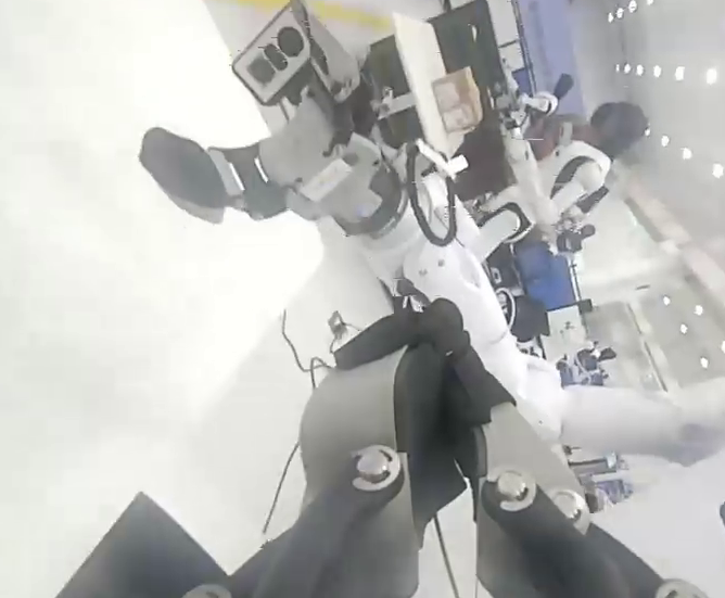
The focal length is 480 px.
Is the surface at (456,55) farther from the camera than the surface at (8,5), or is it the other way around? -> The surface at (456,55)
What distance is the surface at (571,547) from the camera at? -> About 0.069 m
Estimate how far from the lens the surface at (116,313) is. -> About 0.479 m
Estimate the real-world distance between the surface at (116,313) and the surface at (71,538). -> About 0.188 m
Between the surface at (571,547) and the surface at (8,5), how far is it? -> About 0.591 m
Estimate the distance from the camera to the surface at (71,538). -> About 0.380 m
